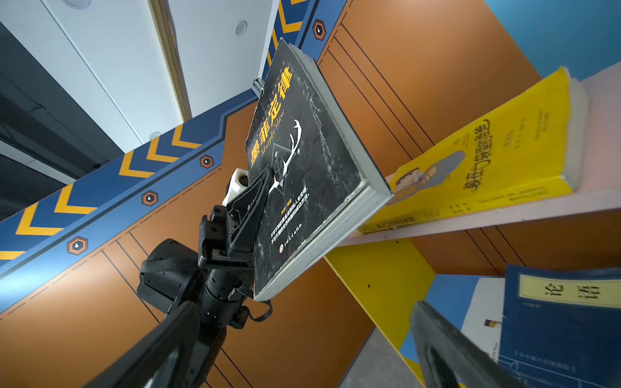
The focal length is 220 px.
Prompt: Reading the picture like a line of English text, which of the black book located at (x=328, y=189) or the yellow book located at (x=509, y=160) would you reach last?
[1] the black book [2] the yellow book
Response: 2

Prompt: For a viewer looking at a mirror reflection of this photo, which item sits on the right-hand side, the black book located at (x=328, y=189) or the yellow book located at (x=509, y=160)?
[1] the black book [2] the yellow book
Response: 1

